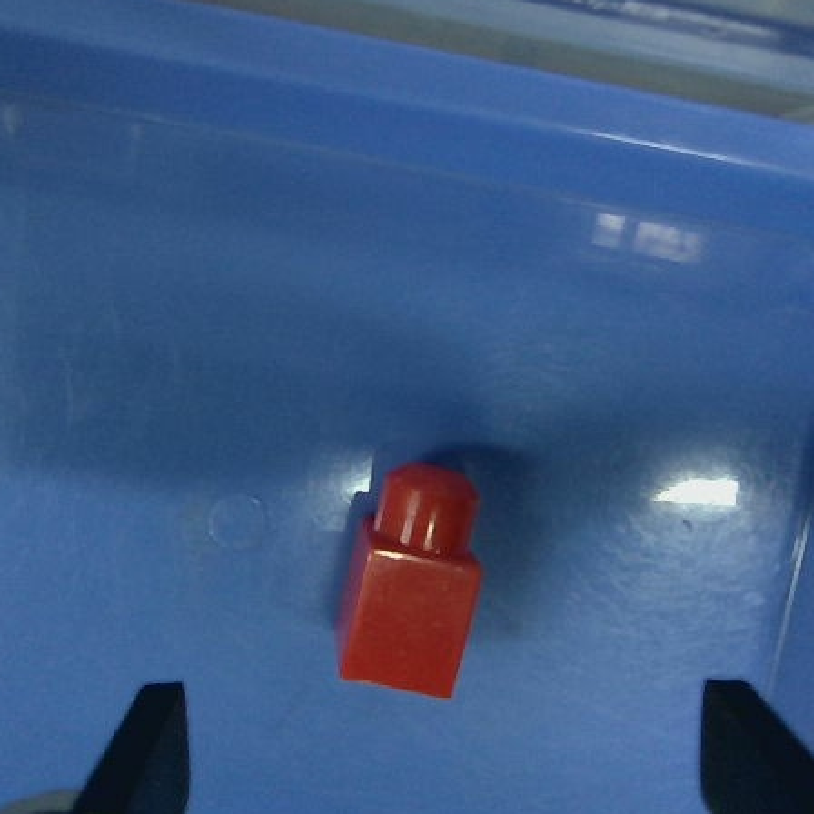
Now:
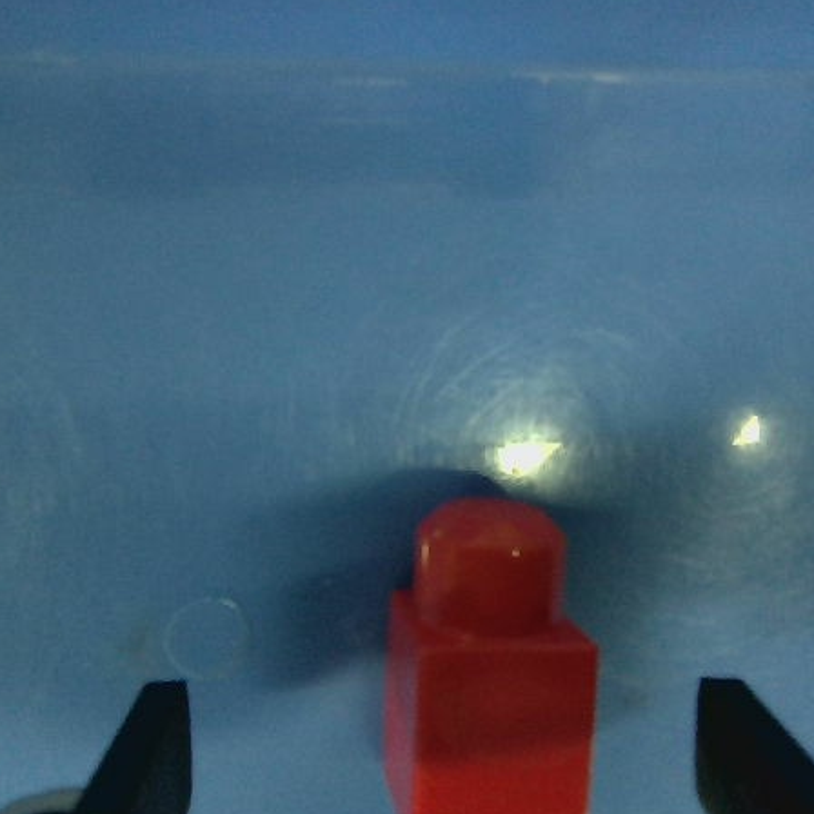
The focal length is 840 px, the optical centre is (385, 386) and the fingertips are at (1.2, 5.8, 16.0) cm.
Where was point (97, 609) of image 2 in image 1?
[170, 486]
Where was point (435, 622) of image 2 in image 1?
[383, 536]
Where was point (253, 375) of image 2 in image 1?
[301, 355]
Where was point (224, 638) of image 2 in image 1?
[248, 524]
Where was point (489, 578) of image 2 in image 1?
[424, 515]
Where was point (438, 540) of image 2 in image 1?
[397, 484]
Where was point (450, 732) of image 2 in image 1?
[377, 613]
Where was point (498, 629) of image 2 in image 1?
[422, 550]
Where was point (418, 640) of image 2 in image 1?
[370, 547]
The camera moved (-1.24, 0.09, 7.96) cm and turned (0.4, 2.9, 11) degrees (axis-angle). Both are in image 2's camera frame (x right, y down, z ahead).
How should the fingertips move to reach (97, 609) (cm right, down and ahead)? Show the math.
Same point in image 1: (170, 486)
Lens distortion: small
With the camera's turn undone = (170, 486) rotated by (-0.4, -2.9, -11) degrees = (148, 537)
Shift in y = 537 - 609 = -72 px
Pixels from centre = 537 - 386 = 151 px
Depth = (focal length * move down - pixels from centre * move ahead) / shift = (840 * 0.09 - 151 * 7.96) / (-72) = (75.6 - 1201.96) / (-72) = -1126.36 / (-72) = 15.6 cm
Right of the camera = (x - centre x) * depth / focal length = (97 - 385) * 15.6 / 840 = -5.3 cm
Down from the camera = (y - centre y) * depth / focal length = (609 - 386) * 15.6 / 840 = 4.1 cm
Offset = (right, down, depth) - fingertips = (-5.3, 4.1, 15.6) - (1.2, 5.8, 16.0) = (-6.5, -1.7, -0.4) cm
Between the fingers? no
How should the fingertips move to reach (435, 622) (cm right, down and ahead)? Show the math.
Same point in image 1: (383, 536)
Lens distortion: small
With the camera's turn undone = (383, 536) rotated by (-0.4, -2.9, -11) degrees = (370, 544)
Shift in y = 544 - 622 = -78 px
Pixels from centre = 544 - 386 = 158 px
Depth = (focal length * move down - pixels from centre * move ahead) / shift = (840 * 0.09 - 158 * 7.96) / (-78) = (75.6 - 1257.68) / (-78) = -1182.08 / (-78) = 15.2 cm
Right of the camera = (x - centre x) * depth / focal length = (435 - 385) * 15.2 / 840 = 0.9 cm
Down from the camera = (y - centre y) * depth / focal length = (622 - 386) * 15.2 / 840 = 4.3 cm
Offset = (right, down, depth) - fingertips = (0.9, 4.3, 15.2) - (1.2, 5.8, 16.0) = (-0.3, -1.5, -0.8) cm
Between the fingers? maybe
